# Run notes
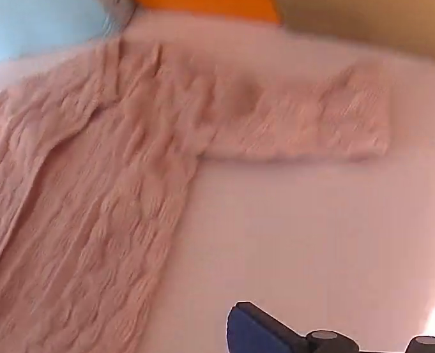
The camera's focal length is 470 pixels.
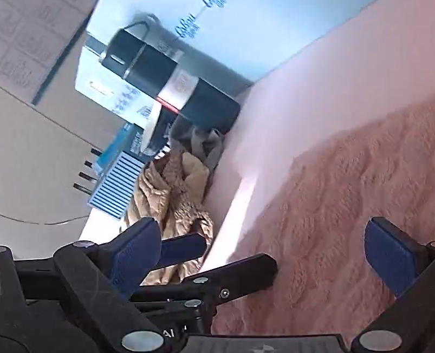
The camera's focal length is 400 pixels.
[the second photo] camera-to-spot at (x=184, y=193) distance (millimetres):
525
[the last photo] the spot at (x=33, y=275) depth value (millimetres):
83
